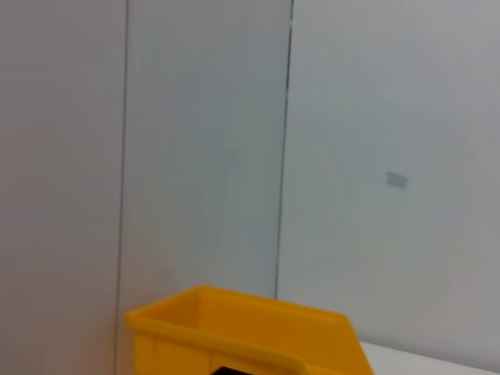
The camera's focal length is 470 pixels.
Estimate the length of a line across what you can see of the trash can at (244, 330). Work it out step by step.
True size ≈ 21.7 cm
Opposite edges: (133, 330), (354, 330)
Apparent size = 354 - 133 = 221 px
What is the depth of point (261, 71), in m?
0.727
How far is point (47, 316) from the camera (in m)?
0.418
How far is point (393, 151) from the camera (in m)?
0.731
